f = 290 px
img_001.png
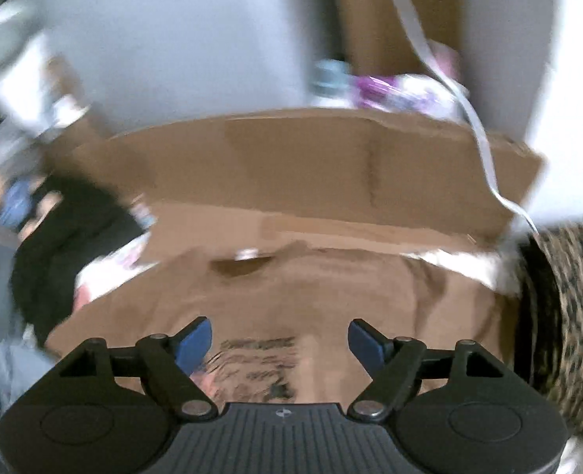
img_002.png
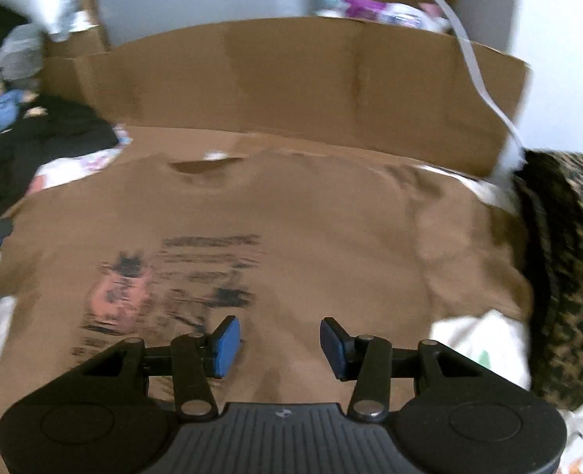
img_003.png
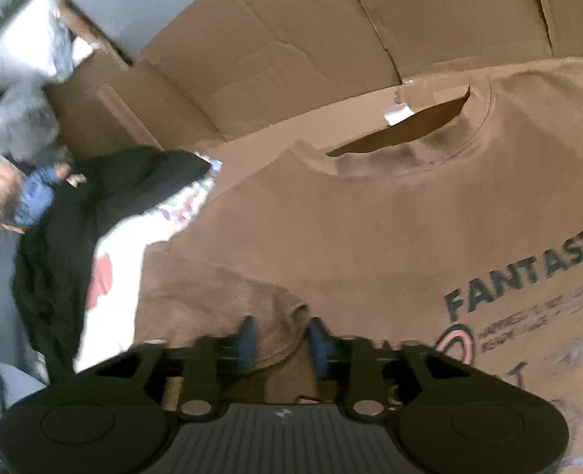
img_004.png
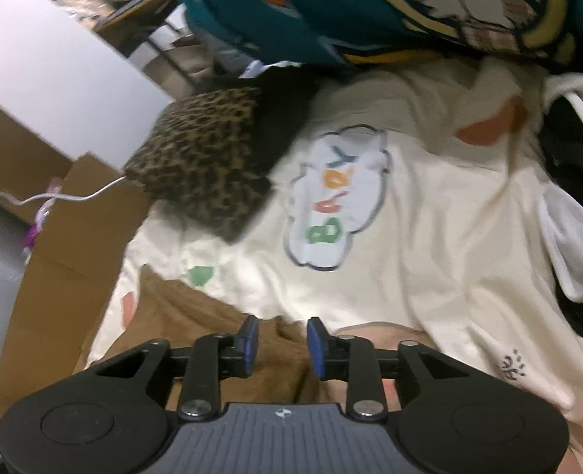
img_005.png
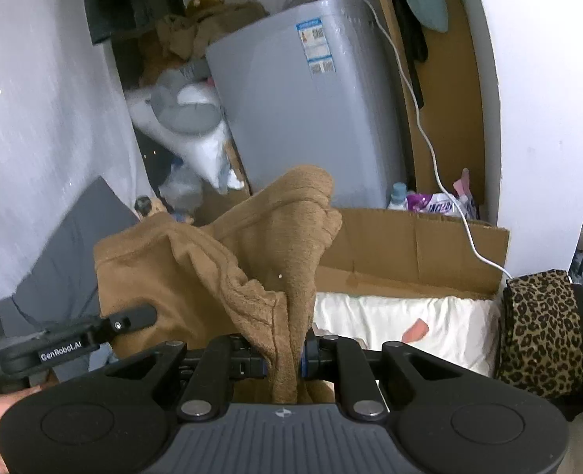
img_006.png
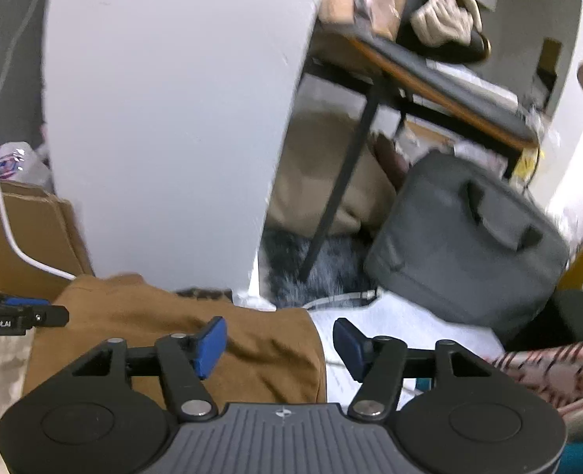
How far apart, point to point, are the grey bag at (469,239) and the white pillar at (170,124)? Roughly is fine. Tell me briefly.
About 473 mm.

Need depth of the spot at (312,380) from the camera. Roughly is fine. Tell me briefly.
It's roughly 225 mm from the lens.

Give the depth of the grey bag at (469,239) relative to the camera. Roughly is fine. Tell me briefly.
Depth: 438 mm.

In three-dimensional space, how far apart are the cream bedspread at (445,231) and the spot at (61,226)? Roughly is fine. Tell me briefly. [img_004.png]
Just about 663 mm.

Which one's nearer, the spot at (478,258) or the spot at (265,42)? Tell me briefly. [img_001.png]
The spot at (265,42) is in front.

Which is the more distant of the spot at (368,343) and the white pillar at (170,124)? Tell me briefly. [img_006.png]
Probably the white pillar at (170,124).

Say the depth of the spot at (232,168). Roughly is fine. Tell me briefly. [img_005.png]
Around 959 mm.

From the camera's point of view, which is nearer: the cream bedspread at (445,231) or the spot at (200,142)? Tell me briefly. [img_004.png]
The cream bedspread at (445,231) is the nearer one.

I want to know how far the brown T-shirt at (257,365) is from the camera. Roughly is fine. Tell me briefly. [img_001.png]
Somewhere near 389 mm.

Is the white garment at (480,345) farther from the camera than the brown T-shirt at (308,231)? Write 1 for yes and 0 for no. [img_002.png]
0

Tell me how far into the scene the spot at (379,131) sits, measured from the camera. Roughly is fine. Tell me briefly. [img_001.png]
Maybe 335 mm.

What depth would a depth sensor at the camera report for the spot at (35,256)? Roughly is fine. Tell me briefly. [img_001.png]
Its depth is about 424 mm.

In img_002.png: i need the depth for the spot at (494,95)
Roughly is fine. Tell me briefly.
Roughly 290 mm.

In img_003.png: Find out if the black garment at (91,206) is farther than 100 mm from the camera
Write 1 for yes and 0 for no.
1

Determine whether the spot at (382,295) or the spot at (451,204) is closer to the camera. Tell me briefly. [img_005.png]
the spot at (451,204)

